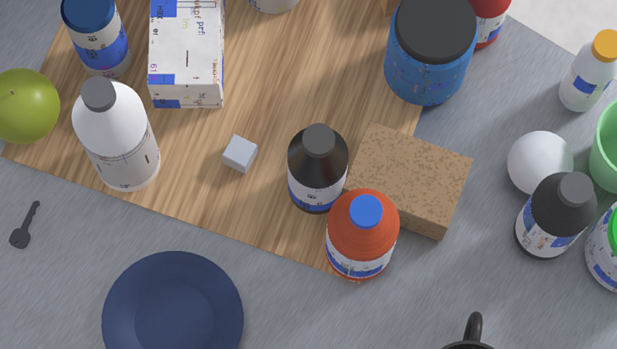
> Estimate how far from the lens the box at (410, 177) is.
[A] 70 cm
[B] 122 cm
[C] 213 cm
B
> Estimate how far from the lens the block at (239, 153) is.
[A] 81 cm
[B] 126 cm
B
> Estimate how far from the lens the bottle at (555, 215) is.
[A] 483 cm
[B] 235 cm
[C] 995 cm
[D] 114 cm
D
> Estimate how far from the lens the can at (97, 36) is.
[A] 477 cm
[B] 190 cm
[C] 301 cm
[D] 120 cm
D
